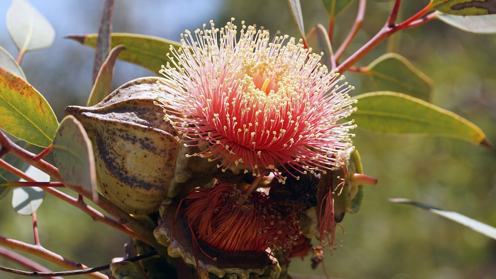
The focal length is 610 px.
Operator: How far from the camera would you say the brown seed capsule located at x=136, y=148 is, in centimetres?
Robot: The brown seed capsule located at x=136, y=148 sits about 21.5 centimetres away.
Operator: Check if the point at x=244, y=100 is closer to camera than the red stem located at x=380, y=38. Answer yes or no.
Robot: Yes.
Operator: What distance is the pale blue-green leaf located at x=29, y=193 from the camera at, in centimetres?
Robot: 27.0 centimetres.
Operator: What's the distance from my viewpoint to the point at x=204, y=72, in centimetres?
Robot: 23.6 centimetres.
Operator: Range to the point at x=146, y=187, in centimetres?
Robot: About 21.8 centimetres.
Operator: What's the as-the-crow-flies distance from the brown seed capsule located at x=136, y=148 to the pale blue-green leaf located at x=29, y=193, in centimetres?
Robot: Just about 8.2 centimetres.
